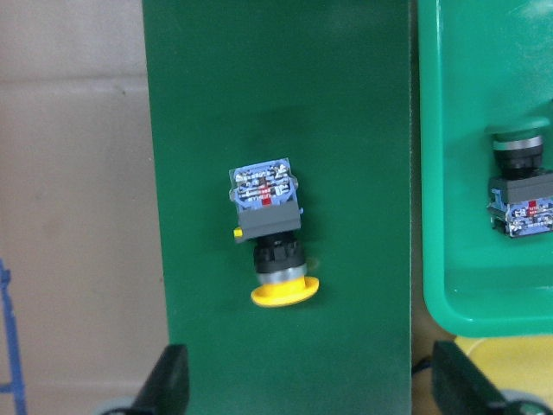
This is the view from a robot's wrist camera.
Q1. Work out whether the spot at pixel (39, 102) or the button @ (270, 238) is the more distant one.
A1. spot at pixel (39, 102)

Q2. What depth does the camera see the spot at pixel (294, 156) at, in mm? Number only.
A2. 219

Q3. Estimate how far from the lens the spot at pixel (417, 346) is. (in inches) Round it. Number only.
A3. 12

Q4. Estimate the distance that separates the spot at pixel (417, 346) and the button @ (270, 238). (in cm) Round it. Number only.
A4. 17

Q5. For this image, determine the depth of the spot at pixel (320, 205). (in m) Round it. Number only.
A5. 0.22

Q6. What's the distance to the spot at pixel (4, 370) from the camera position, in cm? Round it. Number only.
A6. 31

